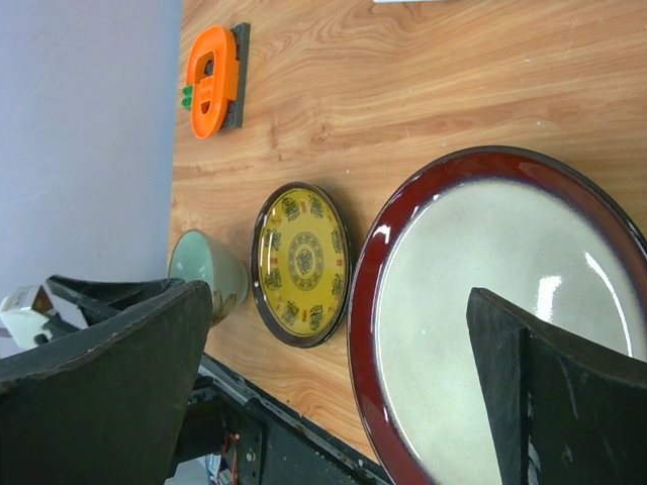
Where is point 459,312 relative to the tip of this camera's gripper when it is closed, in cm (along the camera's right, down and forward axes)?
(7.2, 2.2, 9.0)

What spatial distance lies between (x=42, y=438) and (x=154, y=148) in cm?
74.4

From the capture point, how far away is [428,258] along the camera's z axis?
263 mm

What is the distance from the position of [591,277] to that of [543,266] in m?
0.024

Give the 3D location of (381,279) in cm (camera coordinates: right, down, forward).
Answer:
(4.0, 2.5, 29.5)

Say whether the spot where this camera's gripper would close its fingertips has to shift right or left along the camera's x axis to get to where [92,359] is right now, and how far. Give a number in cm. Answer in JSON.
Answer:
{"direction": "left", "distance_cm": 5.0}

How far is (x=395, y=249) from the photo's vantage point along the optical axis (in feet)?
0.939

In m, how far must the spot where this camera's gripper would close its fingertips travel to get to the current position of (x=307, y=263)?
0.259

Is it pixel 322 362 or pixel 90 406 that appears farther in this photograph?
pixel 322 362

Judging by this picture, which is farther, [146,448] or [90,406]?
[146,448]

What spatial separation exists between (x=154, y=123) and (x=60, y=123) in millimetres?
134

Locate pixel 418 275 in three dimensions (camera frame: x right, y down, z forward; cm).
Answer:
(6.0, 2.1, 27.1)

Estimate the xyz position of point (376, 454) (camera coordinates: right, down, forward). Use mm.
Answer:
(33, 132, 268)

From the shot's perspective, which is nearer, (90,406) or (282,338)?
(90,406)

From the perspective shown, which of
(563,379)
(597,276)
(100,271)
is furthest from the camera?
(100,271)

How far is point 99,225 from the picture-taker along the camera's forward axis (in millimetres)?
722

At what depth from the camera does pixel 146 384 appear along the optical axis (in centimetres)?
10.8

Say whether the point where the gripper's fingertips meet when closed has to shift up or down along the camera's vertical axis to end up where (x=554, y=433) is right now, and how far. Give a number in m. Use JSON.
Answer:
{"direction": "down", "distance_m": 0.019}

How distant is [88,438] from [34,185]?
70.7 centimetres

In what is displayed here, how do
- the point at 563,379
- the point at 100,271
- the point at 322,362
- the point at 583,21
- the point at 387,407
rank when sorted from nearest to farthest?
1. the point at 563,379
2. the point at 583,21
3. the point at 387,407
4. the point at 322,362
5. the point at 100,271

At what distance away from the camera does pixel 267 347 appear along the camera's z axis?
1.578 feet

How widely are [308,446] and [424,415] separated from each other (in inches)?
7.91

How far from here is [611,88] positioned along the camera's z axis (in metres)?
0.215

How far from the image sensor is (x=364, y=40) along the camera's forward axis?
1.214 ft

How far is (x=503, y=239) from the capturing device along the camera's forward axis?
0.707 ft

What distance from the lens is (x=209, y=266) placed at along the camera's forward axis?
468mm

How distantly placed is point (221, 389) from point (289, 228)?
25.7 centimetres
